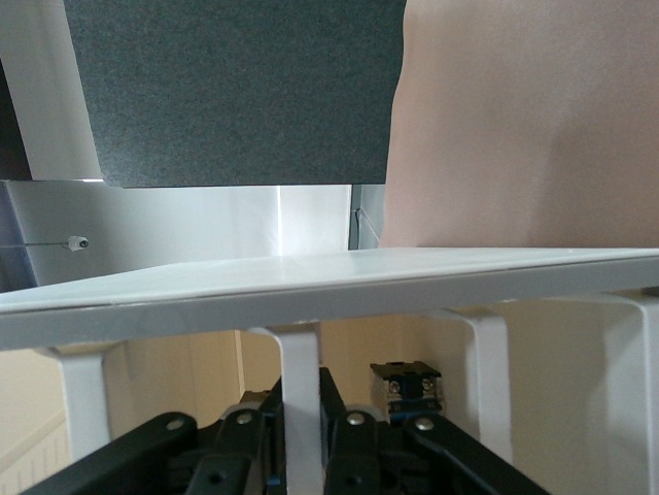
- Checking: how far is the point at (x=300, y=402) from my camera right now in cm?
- Maybe 12.9cm.
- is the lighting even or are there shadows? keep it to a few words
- uneven, with some soft shadows
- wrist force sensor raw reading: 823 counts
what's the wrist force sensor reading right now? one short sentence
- the wrist force sensor reads 823 counts.
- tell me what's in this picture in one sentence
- a black gripper reaches in near a white rack-like frame with curved supports, with a dark grey panel and a pinkish-beige surface on the other side of it.
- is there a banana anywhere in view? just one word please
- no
